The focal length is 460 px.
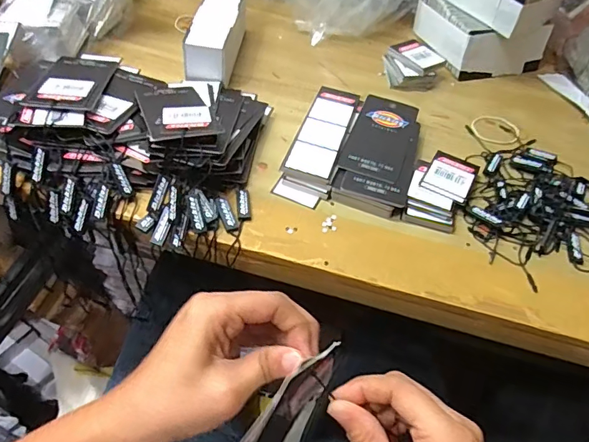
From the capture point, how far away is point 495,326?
31.4 centimetres

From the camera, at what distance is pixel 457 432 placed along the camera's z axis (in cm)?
21.1

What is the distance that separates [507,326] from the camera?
312 mm

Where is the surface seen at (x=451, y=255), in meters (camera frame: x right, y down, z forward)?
(0.114, 0.025, 0.332)

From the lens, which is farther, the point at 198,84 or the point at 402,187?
the point at 198,84

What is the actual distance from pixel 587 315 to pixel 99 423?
0.309m

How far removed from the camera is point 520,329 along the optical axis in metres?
0.310

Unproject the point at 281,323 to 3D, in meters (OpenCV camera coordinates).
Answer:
(-0.007, 0.054, 0.241)

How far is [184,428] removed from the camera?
0.214m

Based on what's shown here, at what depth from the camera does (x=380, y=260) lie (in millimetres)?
324

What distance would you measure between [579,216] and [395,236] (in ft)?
0.504

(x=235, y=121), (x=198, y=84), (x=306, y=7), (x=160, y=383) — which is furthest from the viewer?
(x=306, y=7)

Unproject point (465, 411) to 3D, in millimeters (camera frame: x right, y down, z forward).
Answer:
(383, 425, 1022)

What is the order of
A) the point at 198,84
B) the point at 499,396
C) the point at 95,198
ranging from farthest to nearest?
1. the point at 499,396
2. the point at 198,84
3. the point at 95,198

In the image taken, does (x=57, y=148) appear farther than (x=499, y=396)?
No

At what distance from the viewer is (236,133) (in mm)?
359

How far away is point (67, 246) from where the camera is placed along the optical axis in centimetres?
93.5

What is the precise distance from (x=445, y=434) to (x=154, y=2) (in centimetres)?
52.4

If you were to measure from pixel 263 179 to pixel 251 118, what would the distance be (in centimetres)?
5.7

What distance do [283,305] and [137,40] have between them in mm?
372

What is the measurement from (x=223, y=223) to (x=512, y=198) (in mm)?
231

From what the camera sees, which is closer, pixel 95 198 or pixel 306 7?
pixel 95 198

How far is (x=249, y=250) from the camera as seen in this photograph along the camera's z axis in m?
0.321
